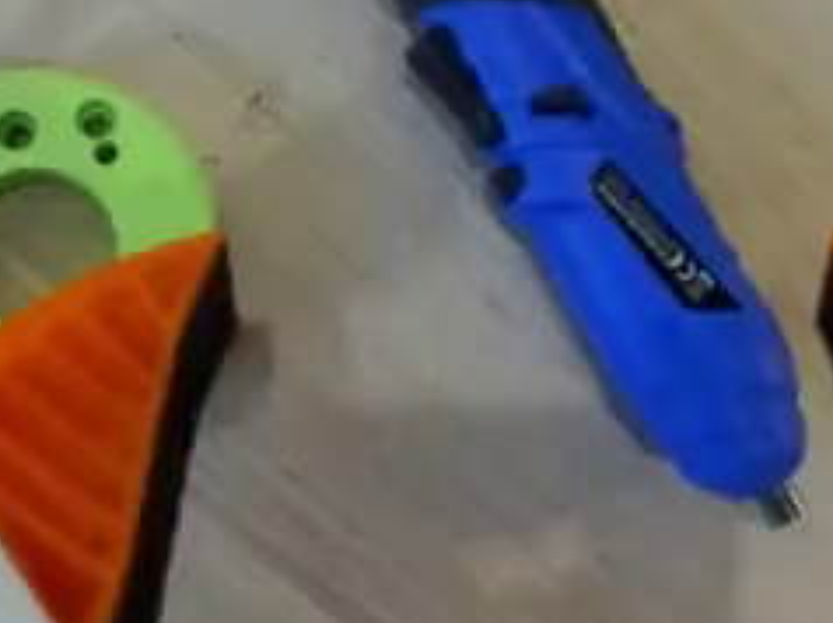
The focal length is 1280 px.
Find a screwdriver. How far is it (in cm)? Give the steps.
Pixel: (572, 197)
Endpoints: (498, 216), (670, 115)
Apparent span = √((670 − 498)² + (216 − 115)²) = 199 px
Actual span ≈ 5.1 cm
Depth = focal length × actual span / apparent span = 1280 × 5.1 / 199 = 32.8 cm
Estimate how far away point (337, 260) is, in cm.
34.9
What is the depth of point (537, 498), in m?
0.353
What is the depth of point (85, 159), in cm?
32.0
